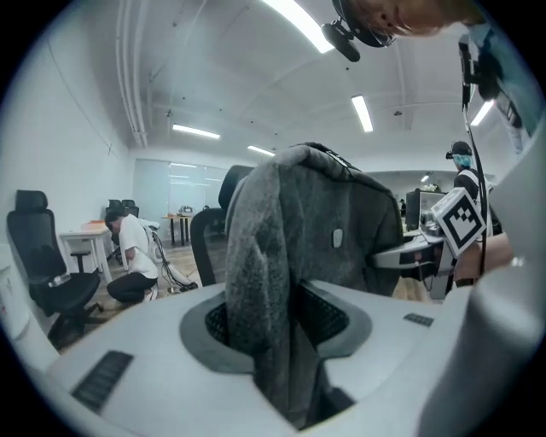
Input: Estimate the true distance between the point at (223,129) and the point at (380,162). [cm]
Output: Approx. 482 cm
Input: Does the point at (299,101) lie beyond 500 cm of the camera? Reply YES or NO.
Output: NO
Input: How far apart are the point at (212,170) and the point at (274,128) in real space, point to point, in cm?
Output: Approx. 248 cm
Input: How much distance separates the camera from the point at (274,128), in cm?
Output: Approx. 379 cm
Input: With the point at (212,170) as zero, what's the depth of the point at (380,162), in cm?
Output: Approx. -98 cm
